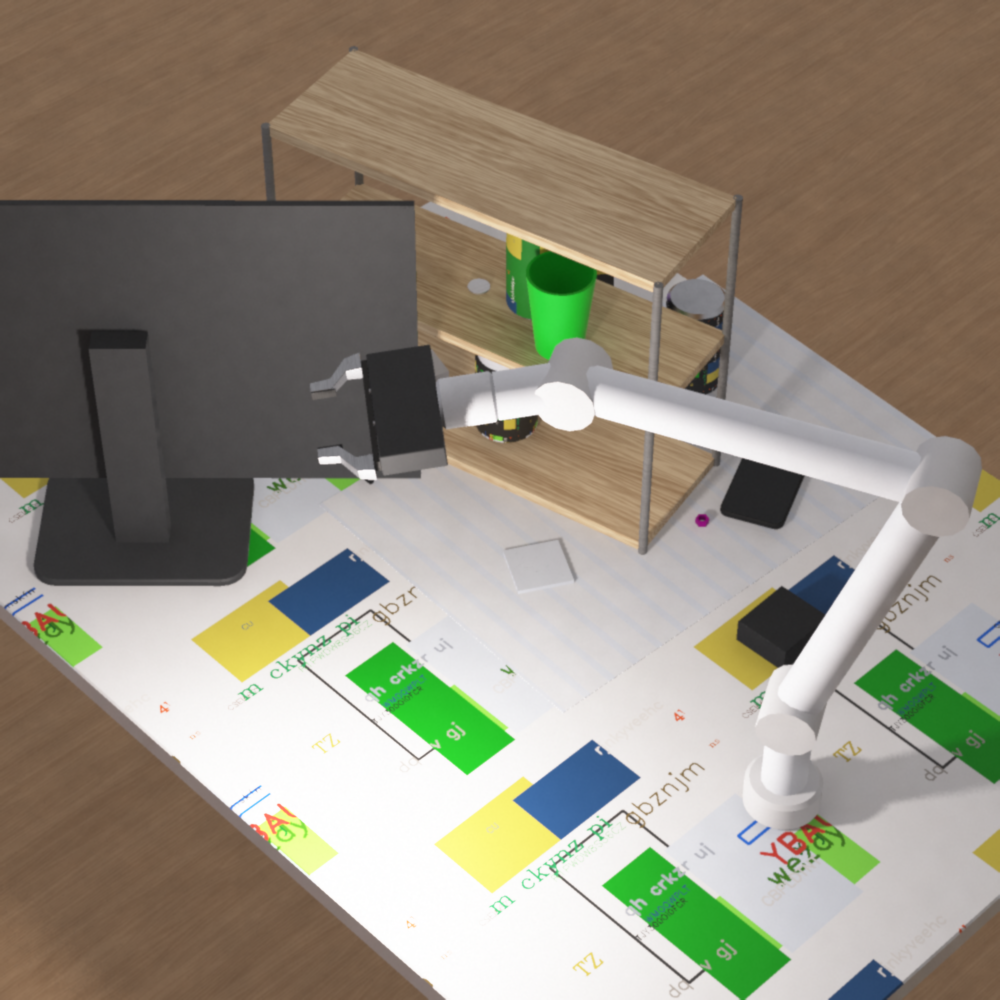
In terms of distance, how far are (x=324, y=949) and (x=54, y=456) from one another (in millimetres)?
803

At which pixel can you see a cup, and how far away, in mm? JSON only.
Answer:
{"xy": [559, 299], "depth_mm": 2638}

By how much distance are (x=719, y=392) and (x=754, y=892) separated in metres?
0.57

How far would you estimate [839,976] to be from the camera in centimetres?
241.0

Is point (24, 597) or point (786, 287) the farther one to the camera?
point (786, 287)

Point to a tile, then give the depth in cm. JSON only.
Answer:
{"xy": [538, 566], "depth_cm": 276.1}

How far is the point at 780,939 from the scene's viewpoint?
2.44 m

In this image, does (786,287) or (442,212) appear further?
(786,287)

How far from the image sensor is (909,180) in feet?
14.00

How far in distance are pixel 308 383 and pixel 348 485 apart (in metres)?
0.22

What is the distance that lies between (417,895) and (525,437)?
60.1cm

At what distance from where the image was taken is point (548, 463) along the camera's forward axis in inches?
112.52

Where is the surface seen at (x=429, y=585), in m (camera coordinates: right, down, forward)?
(-0.073, 0.088, 2.748)

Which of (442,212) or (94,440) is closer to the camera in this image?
(94,440)

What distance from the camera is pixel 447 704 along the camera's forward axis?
2.63 metres

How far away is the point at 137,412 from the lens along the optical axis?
104.13 inches

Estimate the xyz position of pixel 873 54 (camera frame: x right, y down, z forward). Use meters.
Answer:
(0.630, -0.752, 4.506)

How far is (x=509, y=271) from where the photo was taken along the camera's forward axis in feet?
8.94

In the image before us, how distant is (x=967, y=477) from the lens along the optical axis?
2.19 metres
